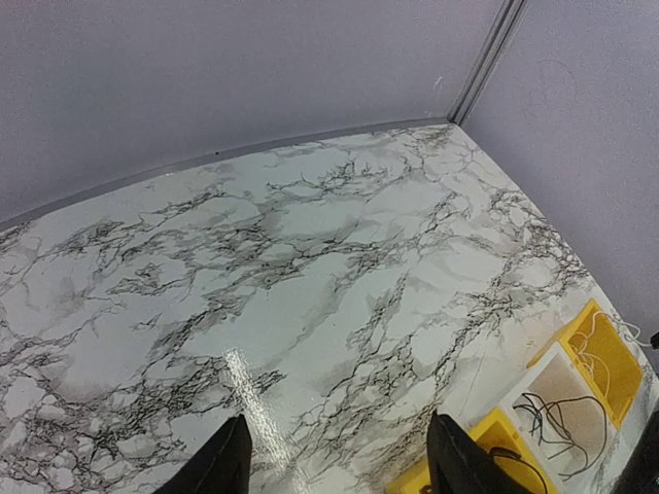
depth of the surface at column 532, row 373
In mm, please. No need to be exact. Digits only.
298
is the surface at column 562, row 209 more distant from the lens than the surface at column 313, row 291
yes
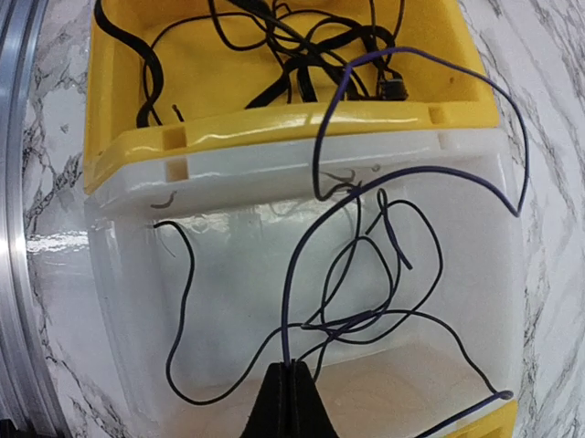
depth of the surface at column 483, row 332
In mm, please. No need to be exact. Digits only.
113
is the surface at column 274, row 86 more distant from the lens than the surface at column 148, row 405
yes
